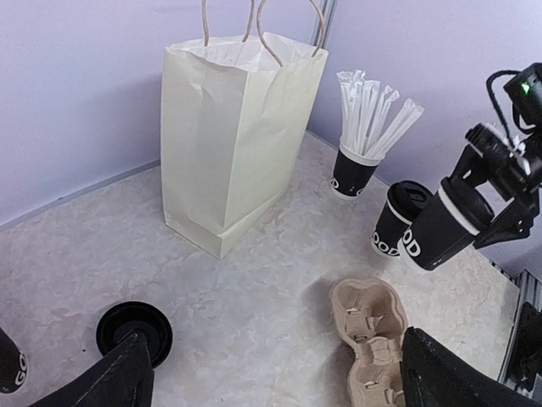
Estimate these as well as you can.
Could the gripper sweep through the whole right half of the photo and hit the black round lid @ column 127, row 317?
no
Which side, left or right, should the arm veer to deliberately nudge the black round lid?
left
